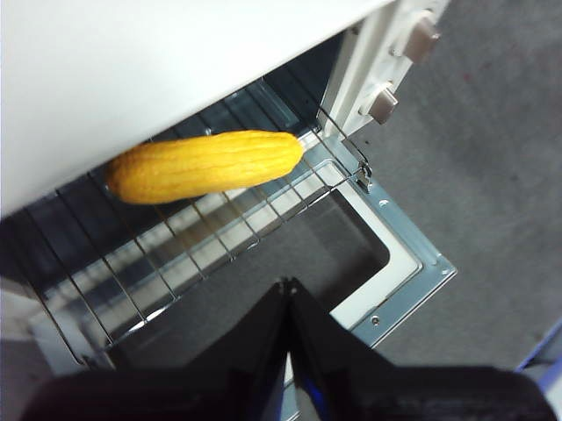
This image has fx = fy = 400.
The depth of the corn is 25.6 cm.
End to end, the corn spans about 13.6 cm.
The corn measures 3.8 cm across.
